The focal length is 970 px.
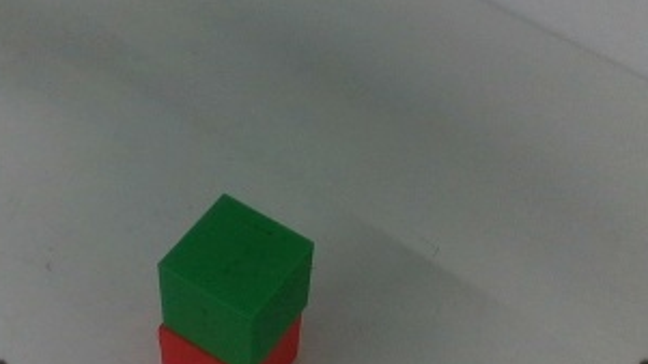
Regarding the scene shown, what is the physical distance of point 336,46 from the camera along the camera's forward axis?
645mm

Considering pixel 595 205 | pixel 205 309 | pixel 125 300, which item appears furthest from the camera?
pixel 595 205

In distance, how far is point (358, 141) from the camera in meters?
0.596

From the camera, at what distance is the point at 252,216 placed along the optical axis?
1.407 ft

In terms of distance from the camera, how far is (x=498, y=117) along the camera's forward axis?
61.9cm

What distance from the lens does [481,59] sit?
0.647 m

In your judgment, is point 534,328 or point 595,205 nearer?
point 534,328

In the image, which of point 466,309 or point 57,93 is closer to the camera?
point 466,309

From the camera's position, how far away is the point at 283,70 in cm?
62.7

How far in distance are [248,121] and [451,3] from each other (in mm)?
178

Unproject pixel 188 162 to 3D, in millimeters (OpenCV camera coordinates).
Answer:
(-80, -11, 571)

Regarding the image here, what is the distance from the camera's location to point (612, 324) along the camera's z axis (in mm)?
537

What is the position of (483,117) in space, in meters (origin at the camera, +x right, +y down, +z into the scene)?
(0.100, -0.041, 0.617)

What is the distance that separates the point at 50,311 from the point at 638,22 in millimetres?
414

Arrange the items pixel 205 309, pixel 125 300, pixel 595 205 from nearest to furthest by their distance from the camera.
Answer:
pixel 205 309
pixel 125 300
pixel 595 205

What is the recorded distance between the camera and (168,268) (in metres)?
0.411

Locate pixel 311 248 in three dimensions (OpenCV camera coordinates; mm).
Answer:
(-6, 29, 425)

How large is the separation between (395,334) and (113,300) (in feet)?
0.490

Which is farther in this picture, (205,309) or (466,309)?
(466,309)

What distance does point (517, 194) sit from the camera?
1.914ft

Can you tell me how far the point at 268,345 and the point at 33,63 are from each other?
27.6 centimetres

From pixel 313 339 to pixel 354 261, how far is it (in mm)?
55

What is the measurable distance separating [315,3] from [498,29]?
0.125 m
